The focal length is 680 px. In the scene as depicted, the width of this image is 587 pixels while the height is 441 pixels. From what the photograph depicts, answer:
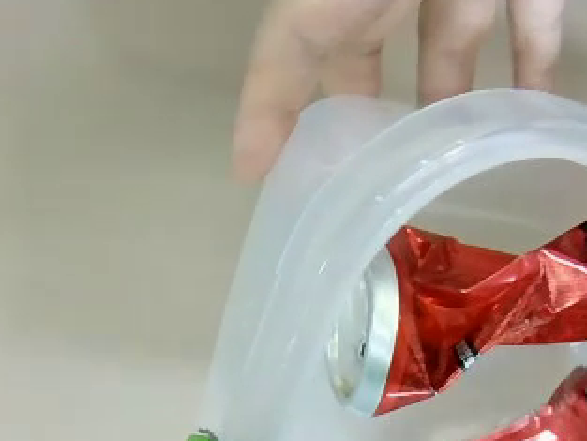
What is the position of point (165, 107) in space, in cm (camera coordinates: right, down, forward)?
(-6.2, -5.7, 33.4)

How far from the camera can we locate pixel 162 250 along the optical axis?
1.179ft

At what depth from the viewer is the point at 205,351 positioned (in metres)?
0.39

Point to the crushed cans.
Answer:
[518, 295]

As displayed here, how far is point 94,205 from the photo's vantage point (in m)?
0.34

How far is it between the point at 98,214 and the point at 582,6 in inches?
12.06

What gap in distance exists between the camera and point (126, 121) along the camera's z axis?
1.087ft

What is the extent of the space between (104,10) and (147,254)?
0.429 feet

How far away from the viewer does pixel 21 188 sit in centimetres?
32.8

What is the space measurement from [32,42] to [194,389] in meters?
0.22

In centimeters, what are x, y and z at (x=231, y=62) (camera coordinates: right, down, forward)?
(-2.9, -7.9, 33.5)

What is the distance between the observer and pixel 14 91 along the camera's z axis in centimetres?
31.1

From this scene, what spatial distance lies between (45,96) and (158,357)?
0.532ft

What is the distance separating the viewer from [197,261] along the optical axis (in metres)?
0.37

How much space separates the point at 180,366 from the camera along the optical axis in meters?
0.39
